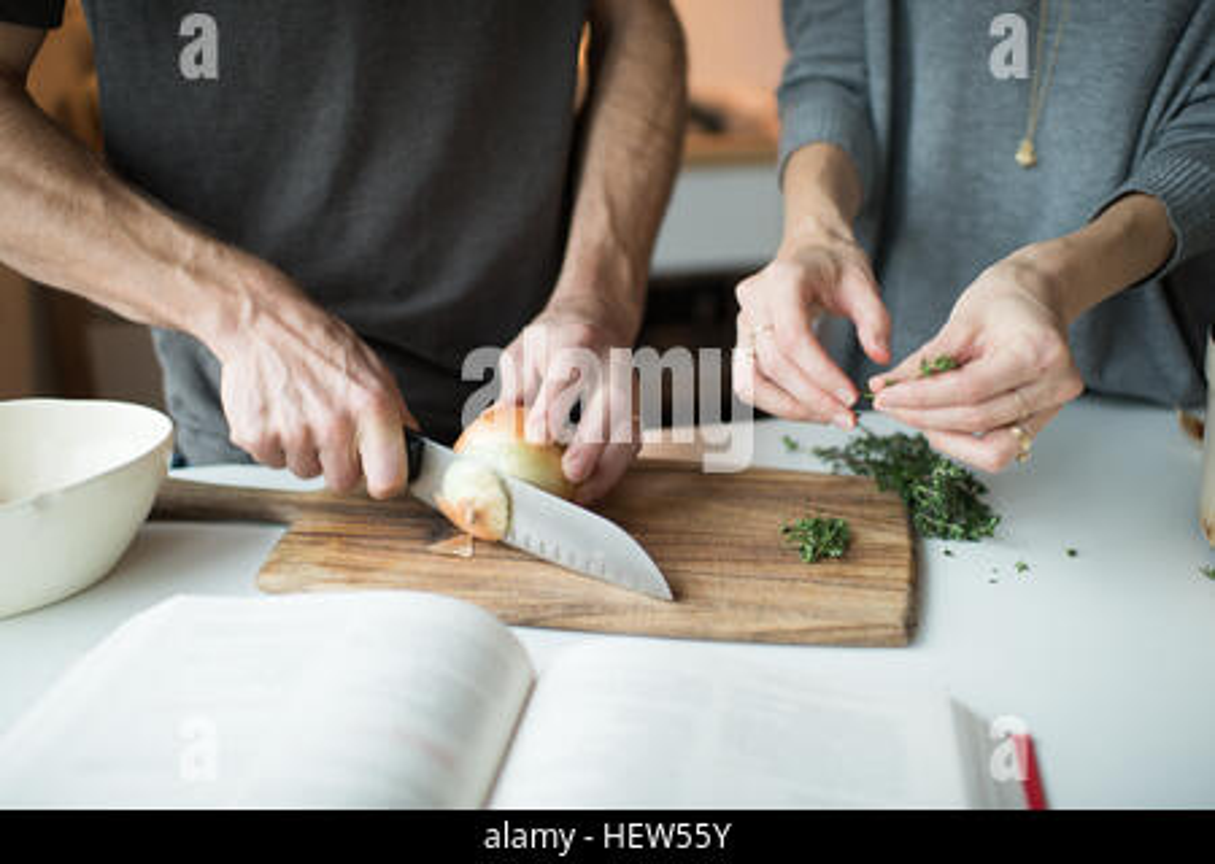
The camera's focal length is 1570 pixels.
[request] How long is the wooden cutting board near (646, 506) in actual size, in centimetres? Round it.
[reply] It comes to about 44 cm.
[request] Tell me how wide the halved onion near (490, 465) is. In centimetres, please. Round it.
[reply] That'd be about 8 cm.
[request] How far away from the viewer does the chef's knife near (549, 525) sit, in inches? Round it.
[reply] Close to 35 in.
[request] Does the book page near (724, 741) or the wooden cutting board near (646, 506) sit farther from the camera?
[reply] The more distant is the wooden cutting board.
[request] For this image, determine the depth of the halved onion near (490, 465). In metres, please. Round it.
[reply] It's roughly 0.92 m from the lens.
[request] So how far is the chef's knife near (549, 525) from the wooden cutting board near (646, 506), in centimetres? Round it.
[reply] Best guess: 10 cm.
